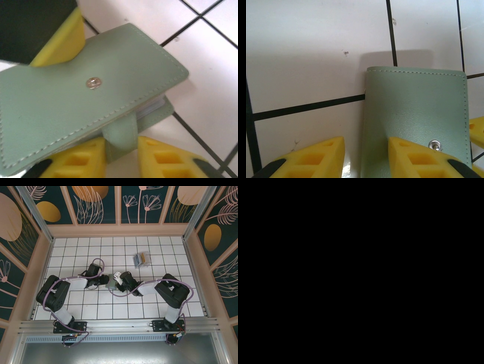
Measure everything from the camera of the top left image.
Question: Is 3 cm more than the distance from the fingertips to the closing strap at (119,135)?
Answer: Yes.

